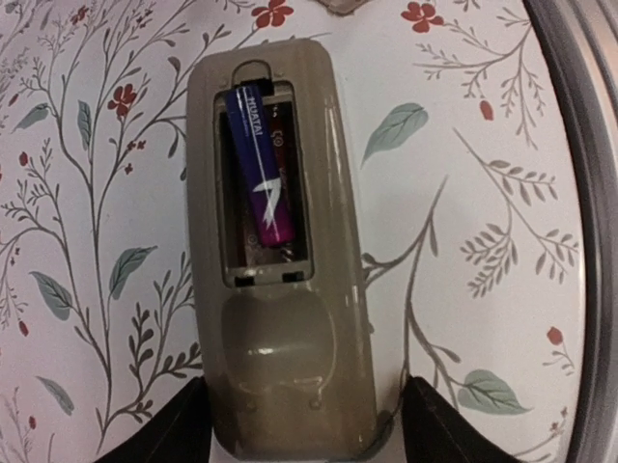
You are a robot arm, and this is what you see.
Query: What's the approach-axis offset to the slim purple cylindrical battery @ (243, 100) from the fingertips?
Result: Approximately 0.029 m.
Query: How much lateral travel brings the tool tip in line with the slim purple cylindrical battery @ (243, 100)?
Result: From here, 0.018 m left.
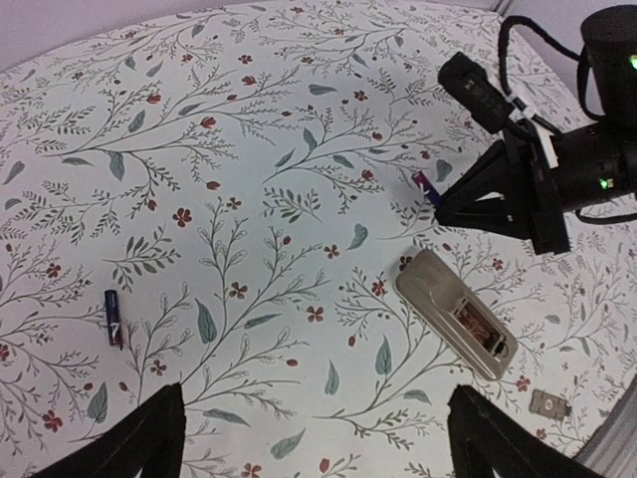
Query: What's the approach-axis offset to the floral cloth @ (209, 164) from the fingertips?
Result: Approximately 0.231 m.
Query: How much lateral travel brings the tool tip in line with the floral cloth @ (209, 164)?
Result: From here, 0.098 m left.
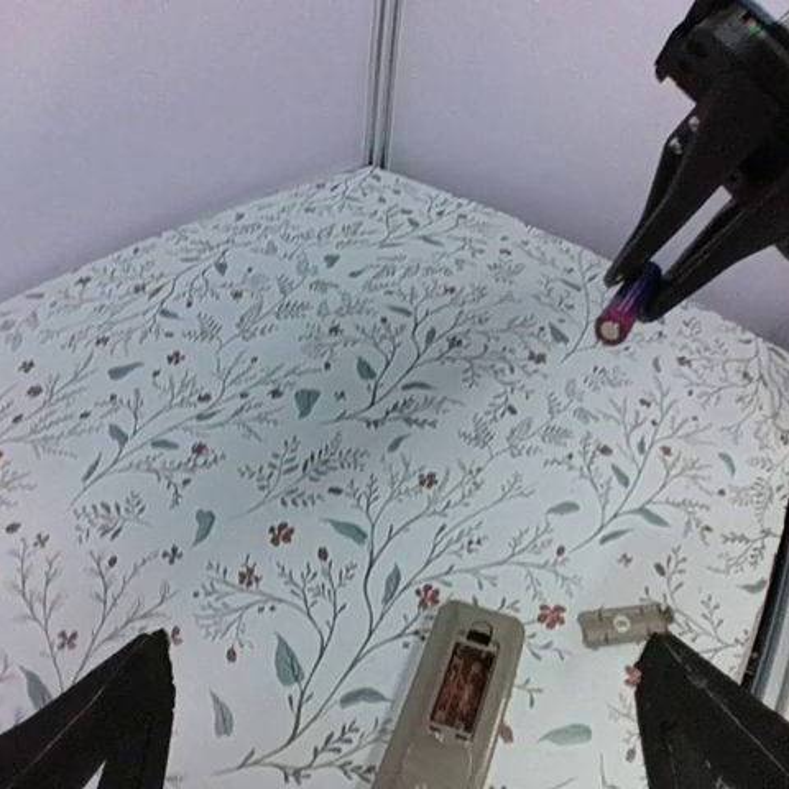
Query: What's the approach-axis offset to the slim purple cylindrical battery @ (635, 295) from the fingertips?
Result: Approximately 0.085 m.
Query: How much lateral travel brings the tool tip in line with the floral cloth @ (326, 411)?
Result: From here, 0.059 m left.
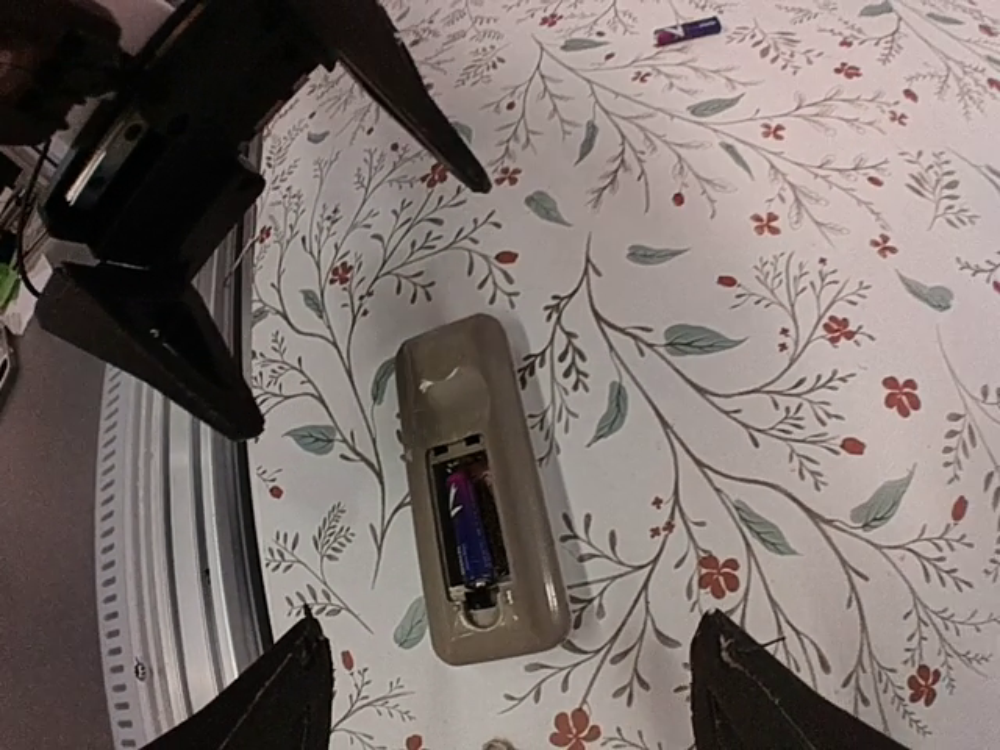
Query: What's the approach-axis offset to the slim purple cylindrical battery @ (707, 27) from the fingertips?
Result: Approximately 0.267 m.
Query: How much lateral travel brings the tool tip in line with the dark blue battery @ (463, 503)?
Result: From here, 0.014 m left.
